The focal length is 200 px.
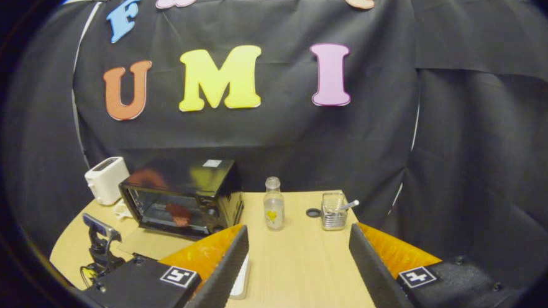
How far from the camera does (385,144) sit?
31.69 inches

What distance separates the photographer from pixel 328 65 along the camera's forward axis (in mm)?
700

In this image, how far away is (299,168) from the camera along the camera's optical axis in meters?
0.865

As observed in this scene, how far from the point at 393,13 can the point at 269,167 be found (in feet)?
3.418

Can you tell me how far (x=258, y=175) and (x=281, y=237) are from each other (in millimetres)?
392

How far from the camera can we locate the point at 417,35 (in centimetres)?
57.9

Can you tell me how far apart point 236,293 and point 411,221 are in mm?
879

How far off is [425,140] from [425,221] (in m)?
0.425

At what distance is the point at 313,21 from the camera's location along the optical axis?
64.2 centimetres

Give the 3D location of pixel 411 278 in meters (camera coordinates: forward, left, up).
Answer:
(0.056, -0.059, -0.065)

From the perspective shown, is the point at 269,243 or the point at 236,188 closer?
the point at 269,243

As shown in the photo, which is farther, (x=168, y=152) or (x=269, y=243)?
(x=168, y=152)

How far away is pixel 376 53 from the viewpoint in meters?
0.670

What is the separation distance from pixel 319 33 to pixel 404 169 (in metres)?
0.829

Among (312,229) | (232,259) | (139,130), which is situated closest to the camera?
(232,259)

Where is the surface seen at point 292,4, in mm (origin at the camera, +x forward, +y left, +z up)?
(618, -57, 729)

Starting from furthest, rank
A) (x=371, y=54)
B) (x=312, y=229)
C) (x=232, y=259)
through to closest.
(x=371, y=54), (x=312, y=229), (x=232, y=259)

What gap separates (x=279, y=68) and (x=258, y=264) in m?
0.764

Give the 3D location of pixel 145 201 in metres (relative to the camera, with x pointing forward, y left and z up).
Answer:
(0.546, 0.435, -0.178)

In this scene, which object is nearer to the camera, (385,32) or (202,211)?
(202,211)

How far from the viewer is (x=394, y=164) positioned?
32.94 inches

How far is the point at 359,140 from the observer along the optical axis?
0.810 meters

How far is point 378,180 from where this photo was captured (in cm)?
87.1
